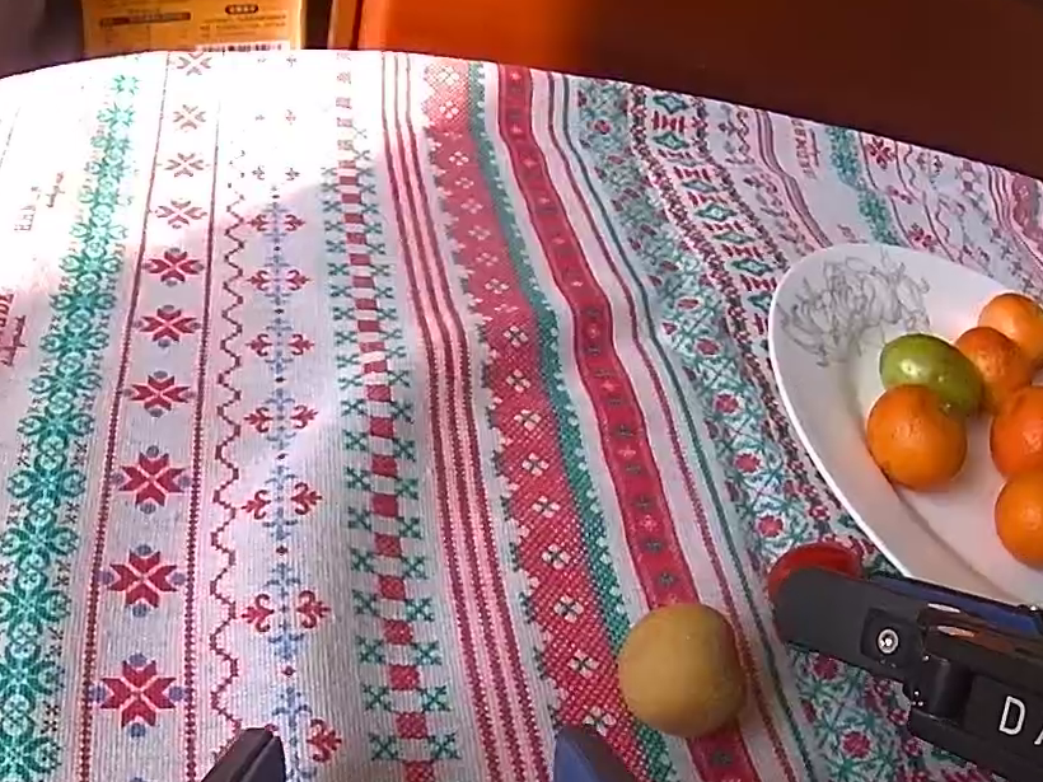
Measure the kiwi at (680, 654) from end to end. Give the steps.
True span ≈ 3.0 cm
Edges: (673, 603), (693, 739)
Span in pixels = sqrt((693 - 673)^2 + (739 - 603)^2) = 137 px
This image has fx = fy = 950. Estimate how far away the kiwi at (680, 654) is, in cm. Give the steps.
Distance from the camera = focal length * true span / span in pixels = 950 * 3.0 / 137 = 20.8 cm
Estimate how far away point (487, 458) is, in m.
0.244
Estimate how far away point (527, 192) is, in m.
0.326
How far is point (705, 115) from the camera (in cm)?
36.9
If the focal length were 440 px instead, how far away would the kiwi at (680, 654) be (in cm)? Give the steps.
Distance from the camera = focal length * true span / span in pixels = 440 * 3.0 / 137 = 9.6 cm
